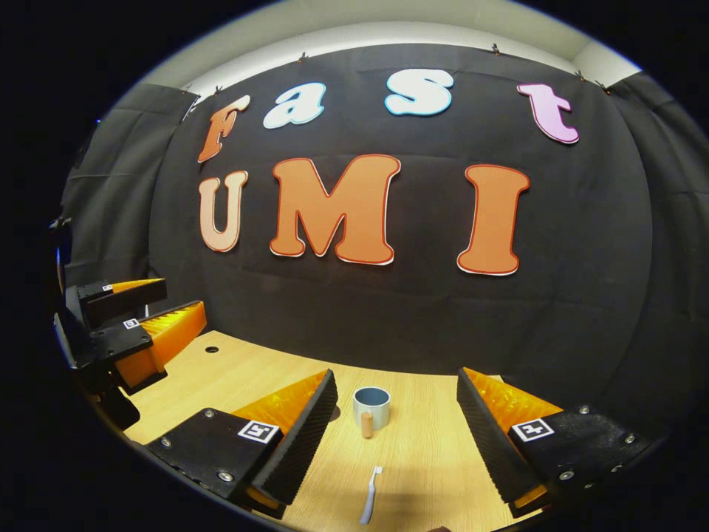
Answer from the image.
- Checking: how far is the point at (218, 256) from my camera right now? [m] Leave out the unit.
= 0.773
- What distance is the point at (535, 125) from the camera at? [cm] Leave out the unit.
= 43.2
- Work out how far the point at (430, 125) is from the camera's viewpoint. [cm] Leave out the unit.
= 52.5
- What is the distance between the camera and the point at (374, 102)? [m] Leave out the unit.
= 0.553
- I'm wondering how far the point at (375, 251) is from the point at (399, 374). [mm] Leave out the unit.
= 414
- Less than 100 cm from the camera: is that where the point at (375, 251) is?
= yes
